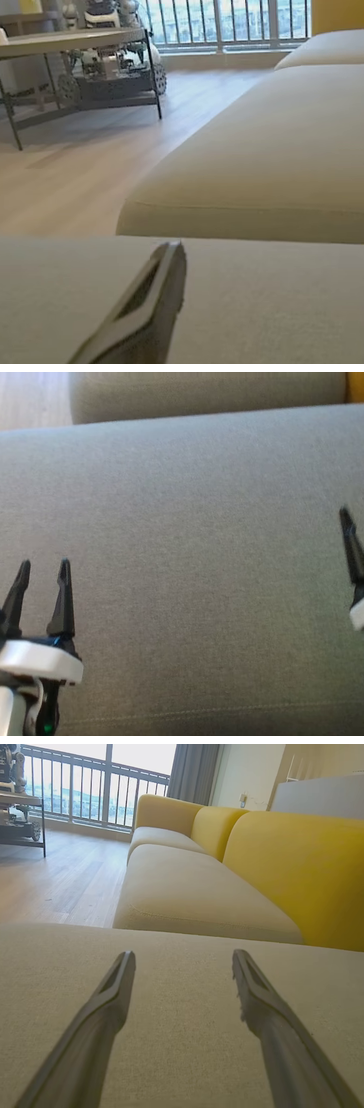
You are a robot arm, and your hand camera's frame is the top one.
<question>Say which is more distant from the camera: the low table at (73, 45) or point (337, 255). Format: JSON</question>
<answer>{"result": "low table at (73, 45)"}</answer>
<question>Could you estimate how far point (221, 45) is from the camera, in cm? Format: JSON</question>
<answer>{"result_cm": 422.9}</answer>
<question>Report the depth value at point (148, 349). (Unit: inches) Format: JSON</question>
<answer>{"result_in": 3.4}</answer>
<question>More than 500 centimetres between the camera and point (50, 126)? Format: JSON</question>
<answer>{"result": false}</answer>
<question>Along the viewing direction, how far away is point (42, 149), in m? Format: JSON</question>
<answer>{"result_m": 2.329}</answer>
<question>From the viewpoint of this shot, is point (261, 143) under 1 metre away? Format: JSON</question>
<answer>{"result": true}</answer>
